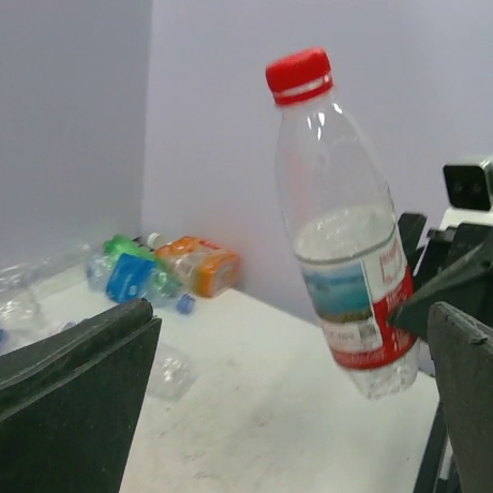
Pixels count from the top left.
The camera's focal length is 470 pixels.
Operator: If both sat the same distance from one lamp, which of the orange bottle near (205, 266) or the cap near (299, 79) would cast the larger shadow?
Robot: the orange bottle
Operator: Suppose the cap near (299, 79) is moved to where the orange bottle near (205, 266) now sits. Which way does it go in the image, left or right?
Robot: left
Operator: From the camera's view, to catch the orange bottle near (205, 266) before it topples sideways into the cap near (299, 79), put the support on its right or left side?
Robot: right
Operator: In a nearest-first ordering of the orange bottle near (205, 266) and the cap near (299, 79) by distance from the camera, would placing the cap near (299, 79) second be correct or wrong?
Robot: wrong
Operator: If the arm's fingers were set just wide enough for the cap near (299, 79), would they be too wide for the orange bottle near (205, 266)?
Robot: no
